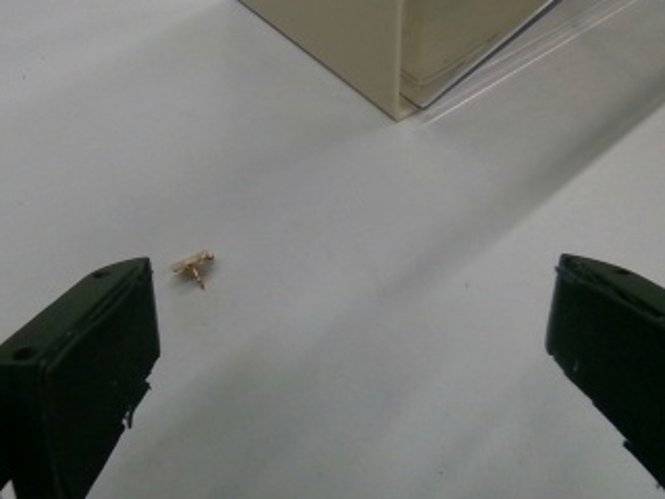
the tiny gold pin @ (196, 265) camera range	14.3 cm
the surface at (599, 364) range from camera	7.7 cm
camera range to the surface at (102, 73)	19.4 cm
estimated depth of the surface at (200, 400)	12.1 cm
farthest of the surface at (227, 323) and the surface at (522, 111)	the surface at (522, 111)
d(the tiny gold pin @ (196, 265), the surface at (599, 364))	11.1 cm
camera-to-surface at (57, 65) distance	19.5 cm
